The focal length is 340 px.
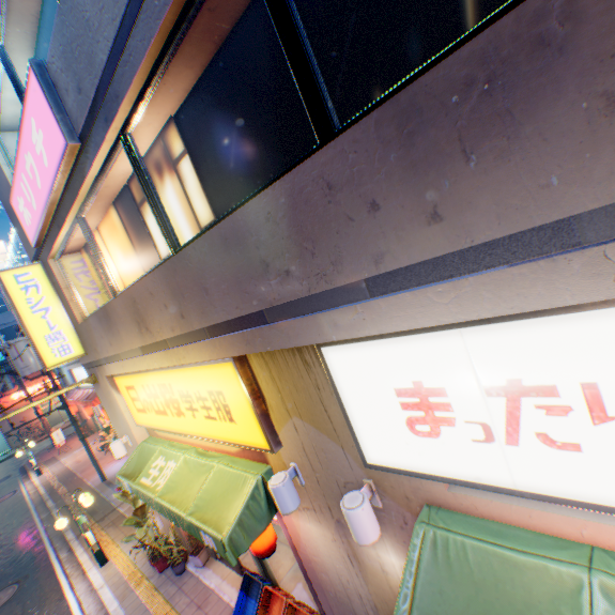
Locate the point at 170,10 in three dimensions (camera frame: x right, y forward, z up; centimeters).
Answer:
(-111, 279, 242)

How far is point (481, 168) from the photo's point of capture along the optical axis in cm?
174

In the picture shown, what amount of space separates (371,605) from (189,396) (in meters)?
3.94

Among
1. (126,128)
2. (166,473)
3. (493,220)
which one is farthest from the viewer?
(166,473)

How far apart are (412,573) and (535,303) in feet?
8.14

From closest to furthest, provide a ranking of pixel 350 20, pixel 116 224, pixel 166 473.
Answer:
pixel 350 20 < pixel 116 224 < pixel 166 473

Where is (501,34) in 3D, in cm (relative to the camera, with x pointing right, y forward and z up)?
(87, 151, 122)

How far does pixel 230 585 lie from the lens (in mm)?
7844

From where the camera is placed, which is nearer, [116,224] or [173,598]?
[116,224]

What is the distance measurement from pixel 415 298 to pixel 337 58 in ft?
6.64

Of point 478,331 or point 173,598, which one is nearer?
point 478,331

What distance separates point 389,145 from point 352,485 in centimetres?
354

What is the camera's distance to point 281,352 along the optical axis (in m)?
3.90

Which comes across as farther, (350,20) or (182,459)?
(182,459)

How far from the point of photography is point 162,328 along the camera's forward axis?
517 centimetres

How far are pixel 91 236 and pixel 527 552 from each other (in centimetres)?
725

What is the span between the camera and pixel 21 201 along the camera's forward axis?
719cm

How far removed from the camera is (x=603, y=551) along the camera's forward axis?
2.27 metres

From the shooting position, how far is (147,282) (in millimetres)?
4935

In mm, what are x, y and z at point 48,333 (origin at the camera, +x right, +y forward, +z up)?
(-6221, 8364, -613)

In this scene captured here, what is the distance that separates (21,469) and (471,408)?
115 ft

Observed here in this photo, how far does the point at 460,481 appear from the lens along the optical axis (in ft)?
8.82

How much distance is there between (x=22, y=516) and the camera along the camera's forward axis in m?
17.3
